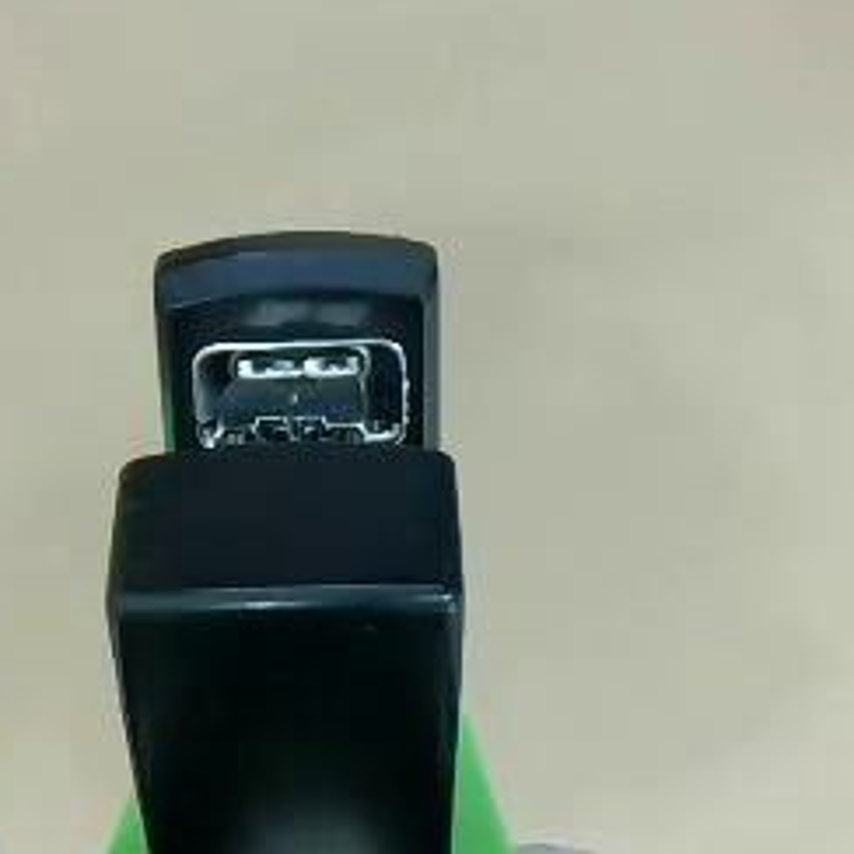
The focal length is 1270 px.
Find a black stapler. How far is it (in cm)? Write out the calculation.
Location: (299, 722)
Edges: (124, 693), (456, 693)
Size in the image = 456 − 124 = 332 px
Actual size ≈ 2.5 cm
Distance = focal length × actual size / size in the image = 1270 × 2.5 / 332 = 9.6 cm
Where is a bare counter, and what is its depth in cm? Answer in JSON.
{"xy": [754, 267], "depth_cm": 40.7}
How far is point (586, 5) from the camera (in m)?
0.381
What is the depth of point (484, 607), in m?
0.451
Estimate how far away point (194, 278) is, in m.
0.131
